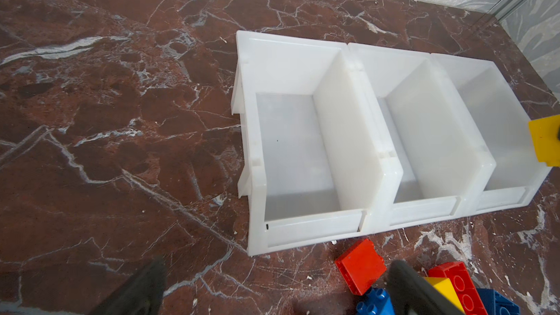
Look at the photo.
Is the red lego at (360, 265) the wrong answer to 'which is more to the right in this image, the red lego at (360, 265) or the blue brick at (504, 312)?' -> yes
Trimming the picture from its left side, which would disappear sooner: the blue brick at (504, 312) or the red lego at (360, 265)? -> the red lego
